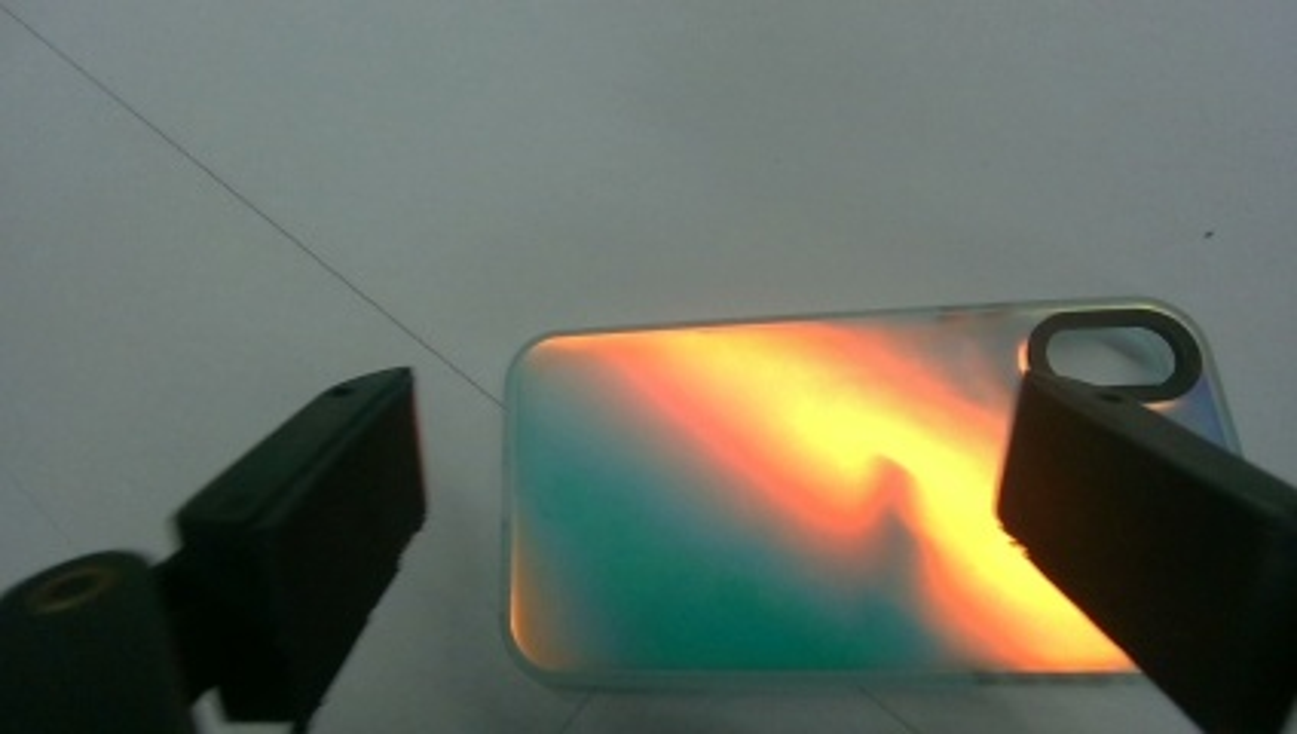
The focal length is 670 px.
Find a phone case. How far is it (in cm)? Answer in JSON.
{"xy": [754, 536], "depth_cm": 14.2}
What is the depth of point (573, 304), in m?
0.16
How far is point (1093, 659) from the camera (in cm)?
12.8
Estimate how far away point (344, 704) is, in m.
0.14
